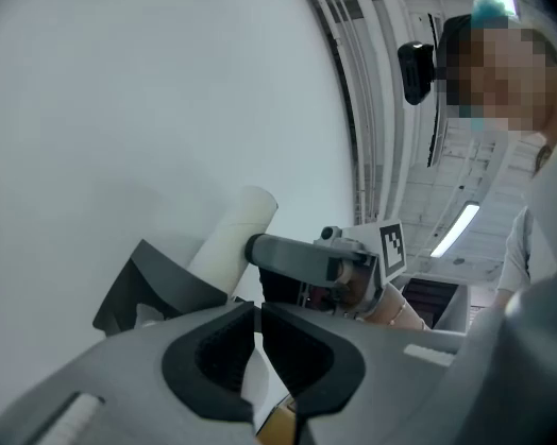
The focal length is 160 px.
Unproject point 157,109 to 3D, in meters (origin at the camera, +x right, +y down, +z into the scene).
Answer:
(-0.116, -0.113, 0.113)

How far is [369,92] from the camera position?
95.2 centimetres

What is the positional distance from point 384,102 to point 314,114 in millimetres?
915

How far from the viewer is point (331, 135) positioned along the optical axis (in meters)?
0.705

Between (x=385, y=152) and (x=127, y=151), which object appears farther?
(x=385, y=152)

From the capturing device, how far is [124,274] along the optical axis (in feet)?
0.332

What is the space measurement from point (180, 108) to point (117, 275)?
0.589ft

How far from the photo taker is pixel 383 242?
0.506 feet

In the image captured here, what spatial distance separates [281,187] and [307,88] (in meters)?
0.391

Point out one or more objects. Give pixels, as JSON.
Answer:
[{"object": "holder", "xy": [150, 285]}, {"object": "tube", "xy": [234, 237]}]

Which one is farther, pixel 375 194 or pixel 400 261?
pixel 375 194

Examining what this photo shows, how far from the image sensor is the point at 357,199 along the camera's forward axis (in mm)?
1897

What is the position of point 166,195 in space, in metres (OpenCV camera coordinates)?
(-0.111, -0.027, 0.137)

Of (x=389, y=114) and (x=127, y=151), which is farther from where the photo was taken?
(x=389, y=114)

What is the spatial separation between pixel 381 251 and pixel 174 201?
218 millimetres

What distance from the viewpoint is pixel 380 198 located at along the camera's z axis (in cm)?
174.1

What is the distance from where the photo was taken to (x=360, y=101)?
3.397 feet

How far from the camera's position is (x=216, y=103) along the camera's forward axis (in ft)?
0.564
